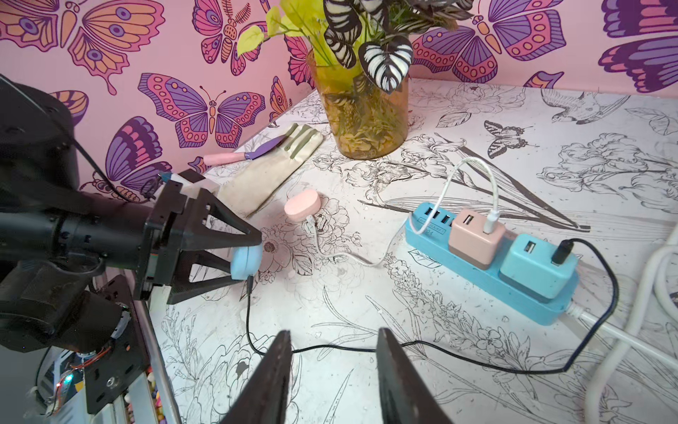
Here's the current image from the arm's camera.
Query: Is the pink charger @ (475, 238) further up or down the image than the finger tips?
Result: up
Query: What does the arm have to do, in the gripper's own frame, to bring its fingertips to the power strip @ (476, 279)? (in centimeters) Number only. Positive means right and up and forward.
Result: (15.1, -8.8, 13.2)
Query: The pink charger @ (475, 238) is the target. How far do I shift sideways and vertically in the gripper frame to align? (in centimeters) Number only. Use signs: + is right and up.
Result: (12.9, -3.3)
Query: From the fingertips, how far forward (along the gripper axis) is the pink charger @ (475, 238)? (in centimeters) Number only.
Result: 12.3
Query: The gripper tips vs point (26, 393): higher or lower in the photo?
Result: higher
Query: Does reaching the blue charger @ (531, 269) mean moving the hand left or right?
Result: right
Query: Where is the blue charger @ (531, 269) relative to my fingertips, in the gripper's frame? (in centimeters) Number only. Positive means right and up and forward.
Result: (16.0, -4.0, 9.1)
